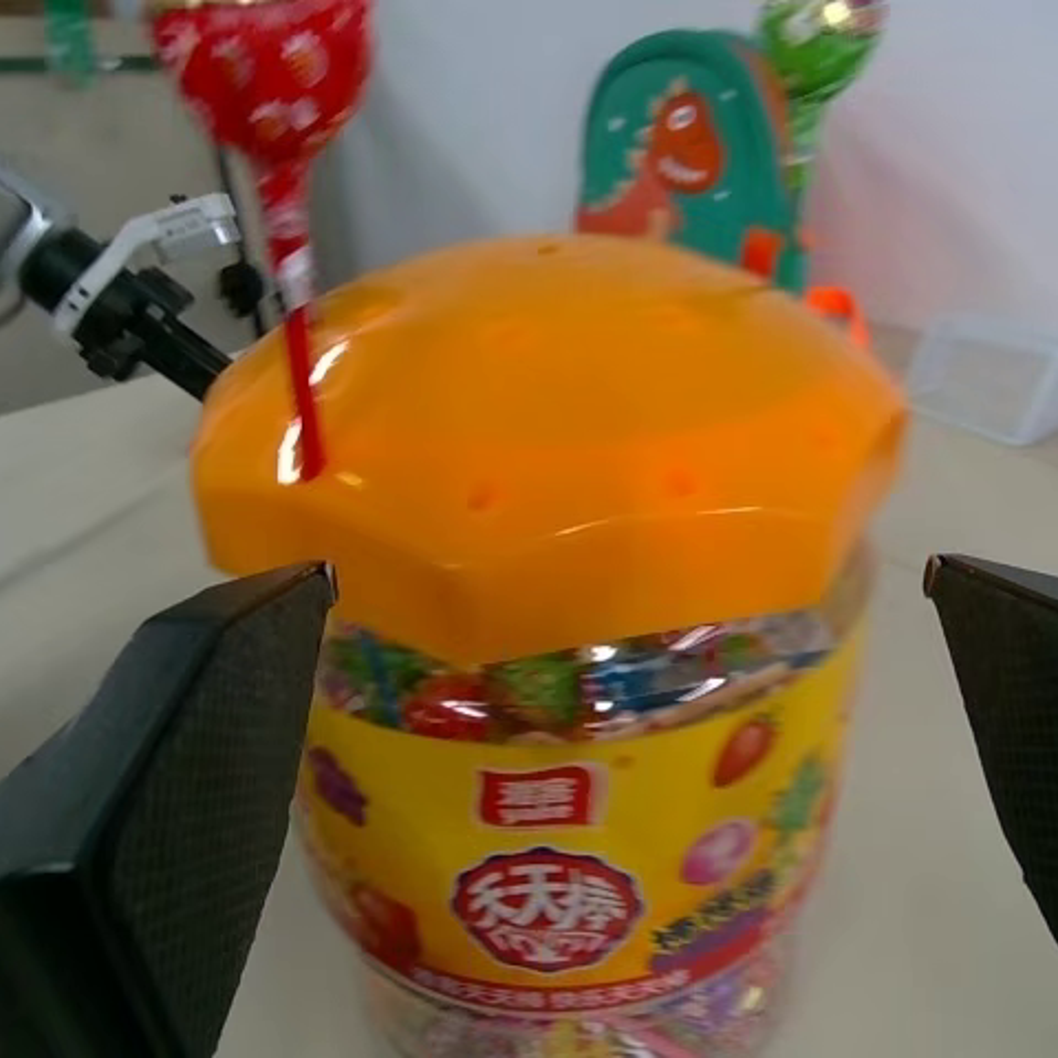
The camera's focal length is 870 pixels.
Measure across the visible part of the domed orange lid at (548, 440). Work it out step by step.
Real span ~ 12.9 cm
Edge pixels: (197, 502), (892, 381)
Apparent span = sqrt((892 - 197)**2 + (502 - 381)**2) = 705 px
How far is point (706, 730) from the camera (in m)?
0.149
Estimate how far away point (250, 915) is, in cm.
7.4
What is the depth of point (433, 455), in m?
0.129
